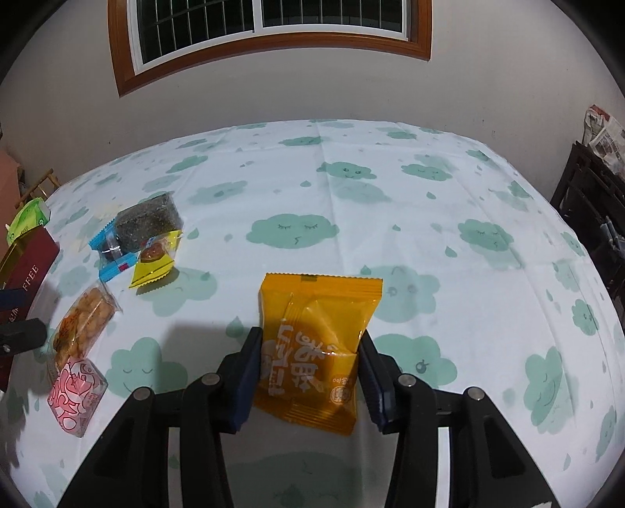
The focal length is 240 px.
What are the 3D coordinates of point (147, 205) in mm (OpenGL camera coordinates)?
(-141, 57, -171)

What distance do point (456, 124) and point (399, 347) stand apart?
1.325 metres

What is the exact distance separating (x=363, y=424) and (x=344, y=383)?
0.029 metres

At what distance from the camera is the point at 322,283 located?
11.5 cm

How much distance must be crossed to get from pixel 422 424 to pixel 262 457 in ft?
0.263

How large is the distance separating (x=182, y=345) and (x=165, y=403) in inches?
2.77

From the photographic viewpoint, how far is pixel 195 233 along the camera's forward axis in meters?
0.196

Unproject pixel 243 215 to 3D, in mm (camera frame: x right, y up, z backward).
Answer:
(-58, 49, -207)

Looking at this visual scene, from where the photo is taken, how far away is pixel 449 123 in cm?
90.2

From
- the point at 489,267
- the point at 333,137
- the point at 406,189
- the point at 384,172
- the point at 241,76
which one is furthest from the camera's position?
the point at 241,76

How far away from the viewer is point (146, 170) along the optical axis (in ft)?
1.046

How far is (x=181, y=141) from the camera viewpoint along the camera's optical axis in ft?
1.334

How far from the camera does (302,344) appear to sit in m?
0.102

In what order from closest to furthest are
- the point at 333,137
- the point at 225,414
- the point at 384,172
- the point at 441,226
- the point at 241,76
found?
the point at 225,414
the point at 441,226
the point at 384,172
the point at 333,137
the point at 241,76

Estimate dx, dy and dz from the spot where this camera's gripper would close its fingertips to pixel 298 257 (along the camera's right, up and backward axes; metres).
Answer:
(-0.008, 0.046, -0.042)

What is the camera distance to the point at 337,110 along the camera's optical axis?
0.915 meters

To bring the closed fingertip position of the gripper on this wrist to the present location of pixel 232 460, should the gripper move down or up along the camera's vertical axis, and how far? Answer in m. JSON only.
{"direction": "down", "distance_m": 0.057}

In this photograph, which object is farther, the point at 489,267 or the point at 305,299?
the point at 489,267

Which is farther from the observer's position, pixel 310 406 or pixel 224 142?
pixel 224 142

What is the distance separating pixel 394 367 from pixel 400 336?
4.9cm

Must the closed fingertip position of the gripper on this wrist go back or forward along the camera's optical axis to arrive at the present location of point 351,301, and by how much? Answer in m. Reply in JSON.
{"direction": "back", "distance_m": 0.022}

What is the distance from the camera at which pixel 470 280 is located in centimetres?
15.1

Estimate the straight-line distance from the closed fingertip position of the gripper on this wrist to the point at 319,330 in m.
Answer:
0.028

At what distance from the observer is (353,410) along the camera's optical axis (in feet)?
0.314

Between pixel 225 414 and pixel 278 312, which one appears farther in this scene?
pixel 278 312

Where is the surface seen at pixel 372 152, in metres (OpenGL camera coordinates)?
(0.089, 0.162, -0.295)

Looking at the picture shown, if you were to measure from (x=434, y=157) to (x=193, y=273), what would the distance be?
1.155ft
